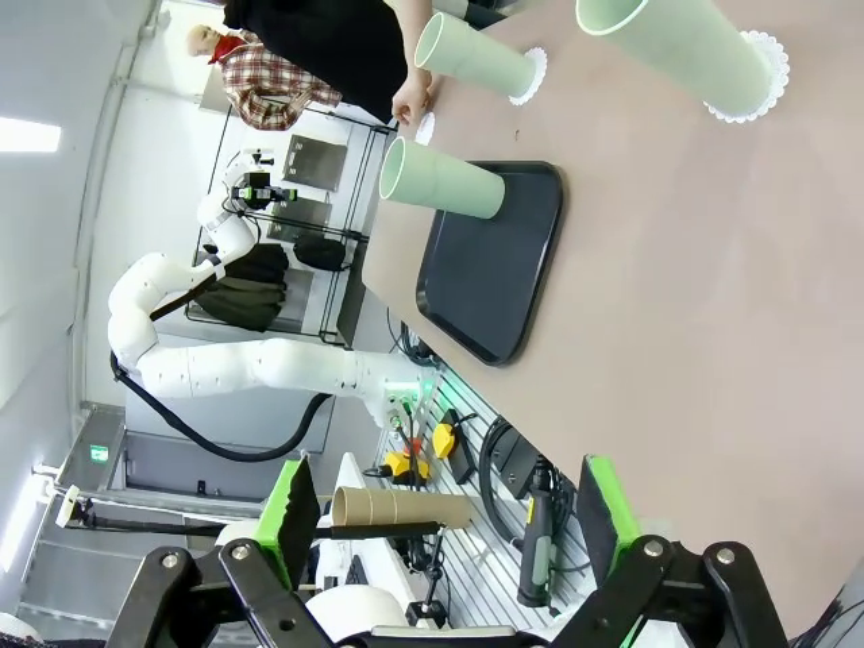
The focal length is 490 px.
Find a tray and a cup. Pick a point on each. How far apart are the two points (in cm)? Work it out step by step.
Tray: pixel (483, 266), depth ~ 68.2 cm
Cup: pixel (424, 176), depth ~ 59.2 cm
Offset in the image plane ~ 13.2 cm
Depth offset = 68.2 - 59.2 = 9.0 cm
Straight-line distance = sqrt(offset in the image plane**2 + depth offset**2) = sqrt(13.2**2 + 9.0**2) = 16.0 cm
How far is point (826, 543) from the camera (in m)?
0.23
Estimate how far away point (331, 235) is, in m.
4.33
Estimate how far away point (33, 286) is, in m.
2.51
